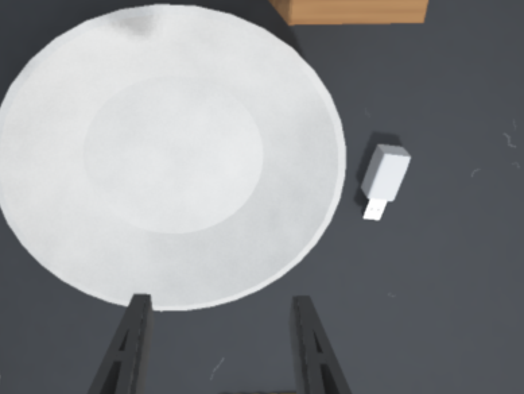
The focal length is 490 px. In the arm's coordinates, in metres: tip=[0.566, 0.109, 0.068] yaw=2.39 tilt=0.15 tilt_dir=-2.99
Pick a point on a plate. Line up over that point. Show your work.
Plate: pixel (167, 157)
Where the gripper would land: (203, 151)
Offset right in the picture ≈ -0.016 m
Offset up in the picture ≈ -0.002 m
Picture right, in the arm's axes = (cos(yaw), sin(yaw)) = (cos(2.39), sin(2.39)) = (-0.731, 0.683)
Picture up, in the arm's axes = (-sin(yaw), cos(yaw)) = (-0.683, -0.731)
Move = offset right × picture right + offset up × picture up = -0.016 × (-0.731, 0.683) + (-0.002) × (-0.683, -0.731) = (0.013, -0.009) m
New position = tip + move = (0.566, 0.109) + (0.013, -0.009) = (0.579, 0.100) m
Distance to move = √(0.013² + (-0.009)²) = 0.016 m
Lined up before moving (within 0.02 m)? 0.016 < 0.02, so yes
